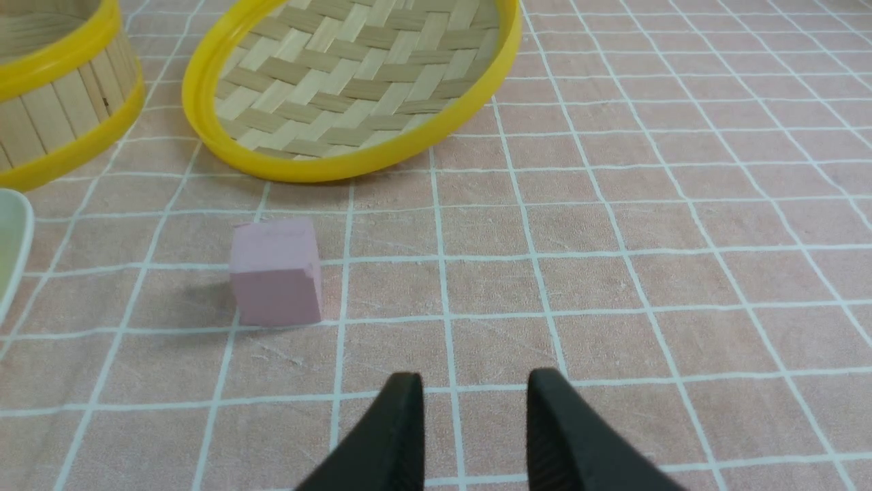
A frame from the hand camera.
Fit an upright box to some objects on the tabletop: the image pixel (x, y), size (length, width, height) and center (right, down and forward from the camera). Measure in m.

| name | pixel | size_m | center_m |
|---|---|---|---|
| pink cube | [274, 266] | [0.036, 0.033, 0.034] | [-0.069, 0.014, 0.280] |

